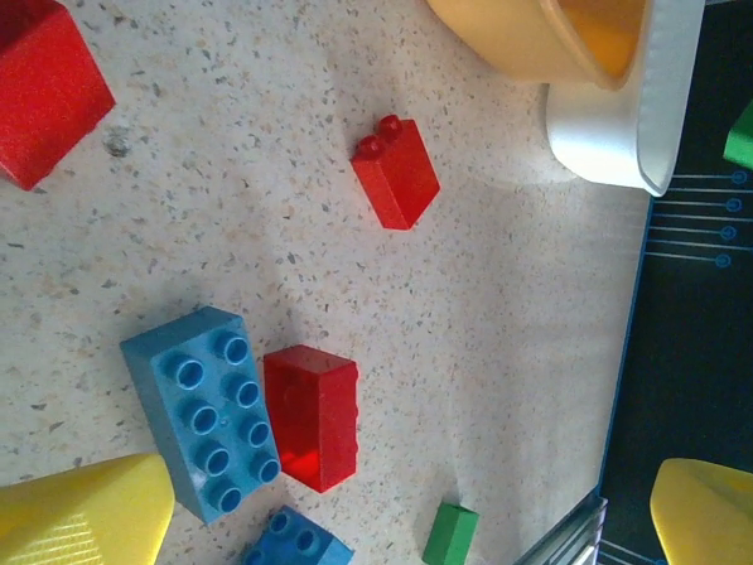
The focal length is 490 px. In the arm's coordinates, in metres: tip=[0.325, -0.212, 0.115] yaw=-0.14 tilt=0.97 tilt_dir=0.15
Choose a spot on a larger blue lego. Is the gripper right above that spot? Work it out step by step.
Larger blue lego: pixel (192, 366)
Where the gripper would land: (182, 383)
Gap right in the image ≈ 0.004 m
Gap up in the image ≈ 0.003 m
Image right, in the arm's axes = (cos(yaw), sin(yaw)) = (cos(-0.14), sin(-0.14)) = (0.990, -0.140)
Image up, in the arm's axes = (-sin(yaw), cos(yaw)) = (0.140, 0.990)
Move = gap right * image right + gap up * image up = 0.004 * (0.990, -0.140) + 0.003 * (0.140, 0.990) = (0.004, 0.002) m
New position = tip + move = (0.325, -0.212) + (0.004, 0.002) = (0.329, -0.210) m
Distance to move = sqrt(0.004^2 + 0.002^2) = 0.004 m
Lined up (within 0.02 m)? 0.004 < 0.02, so yes
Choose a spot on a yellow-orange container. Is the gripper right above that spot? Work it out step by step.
Yellow-orange container: pixel (539, 40)
Where the gripper would land: (182, 383)
Gap right in the image ≈ 0.163 m
Gap up in the image ≈ 0.118 m
Image right, in the arm's axes = (cos(yaw), sin(yaw)) = (cos(-0.14), sin(-0.14)) = (0.990, -0.140)
Image up, in the arm's axes = (-sin(yaw), cos(yaw)) = (0.140, 0.990)
Move = gap right * image right + gap up * image up = 0.163 * (0.990, -0.140) + 0.118 * (0.140, 0.990) = (0.178, 0.094) m
New position = tip + move = (0.325, -0.212) + (0.178, 0.094) = (0.503, -0.118) m
Distance to move = sqrt(0.178^2 + 0.094^2) = 0.201 m
Lined up (within 0.02 m)? 0.201 >= 0.02, so no
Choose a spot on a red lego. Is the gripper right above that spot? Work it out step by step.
Red lego: pixel (391, 163)
Where the gripper would land: (182, 383)
Gap right in the image ≈ 0.102 m
Gap up in the image ≈ 0.064 m
Image right, in the arm's axes = (cos(yaw), sin(yaw)) = (cos(-0.14), sin(-0.14)) = (0.990, -0.140)
Image up, in the arm's axes = (-sin(yaw), cos(yaw)) = (0.140, 0.990)
Move = gap right * image right + gap up * image up = 0.102 * (0.990, -0.140) + 0.064 * (0.140, 0.990) = (0.110, 0.049) m
New position = tip + move = (0.325, -0.212) + (0.110, 0.049) = (0.435, -0.163) m
Distance to move = sqrt(0.110^2 + 0.049^2) = 0.120 m
Lined up (within 0.02 m)? 0.120 >= 0.02, so no
